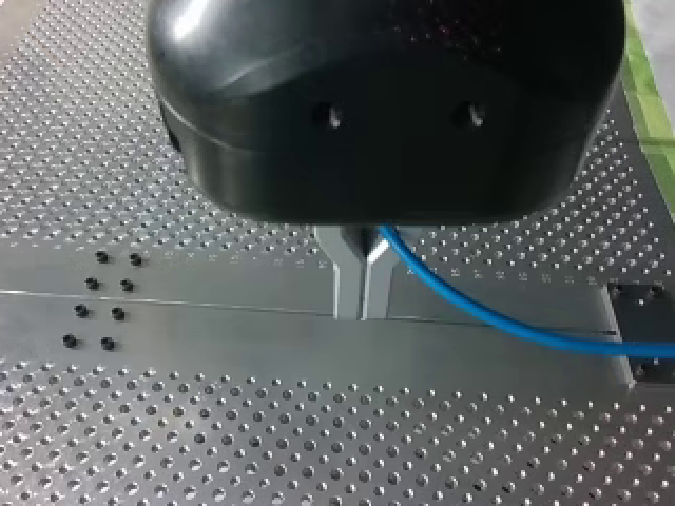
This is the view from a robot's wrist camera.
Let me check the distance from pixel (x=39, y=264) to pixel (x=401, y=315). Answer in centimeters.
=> Around 32.2 cm, point to point.
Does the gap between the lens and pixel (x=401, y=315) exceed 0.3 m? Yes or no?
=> yes
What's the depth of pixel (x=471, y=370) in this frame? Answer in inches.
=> Approximately 20.1 in.
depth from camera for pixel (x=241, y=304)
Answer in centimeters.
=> That's 54.2 cm.
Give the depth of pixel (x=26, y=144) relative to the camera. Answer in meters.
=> About 0.668 m.
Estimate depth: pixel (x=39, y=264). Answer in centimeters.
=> 56.0 cm.
